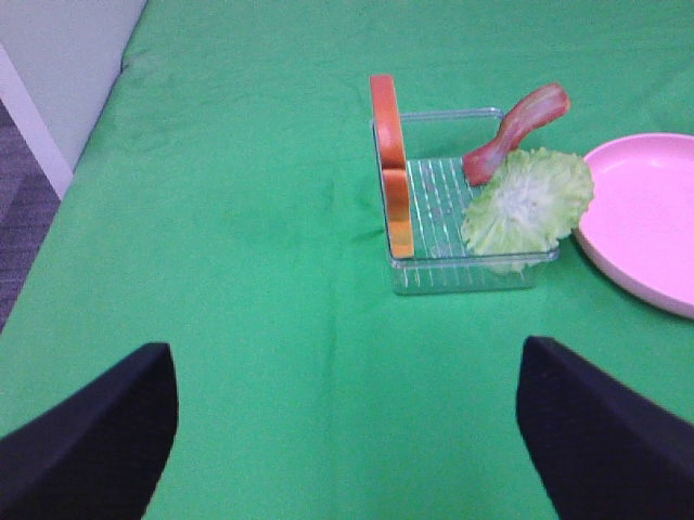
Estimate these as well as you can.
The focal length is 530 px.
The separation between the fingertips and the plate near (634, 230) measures 44.7 centimeters.
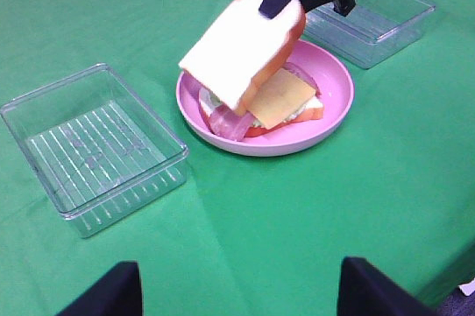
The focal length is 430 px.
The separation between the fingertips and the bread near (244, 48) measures 35.3 centimeters.
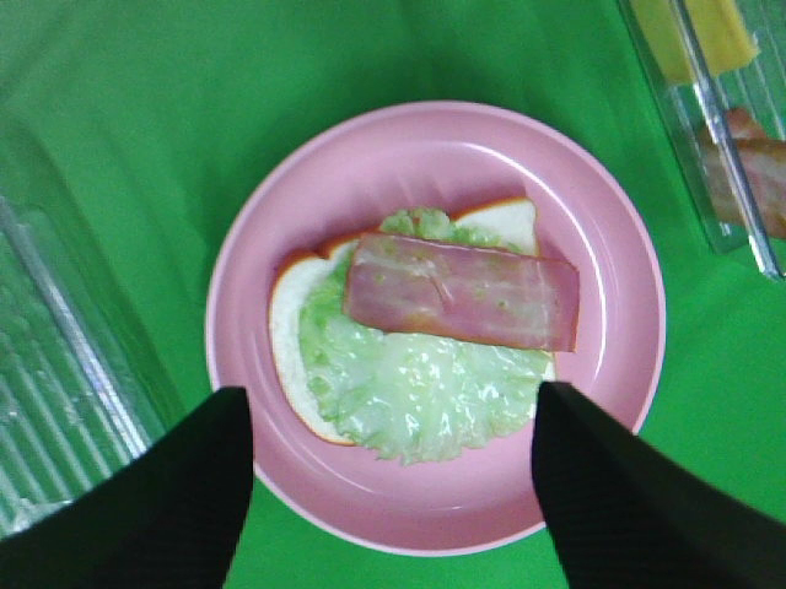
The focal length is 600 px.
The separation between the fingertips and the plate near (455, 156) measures 18.7 centimeters.
